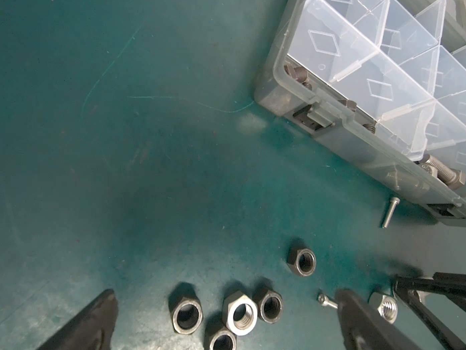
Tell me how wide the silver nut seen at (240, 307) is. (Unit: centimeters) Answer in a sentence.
A gripper closing on the silver nut seen at (240, 307) needs an opening of about 2.8 cm.

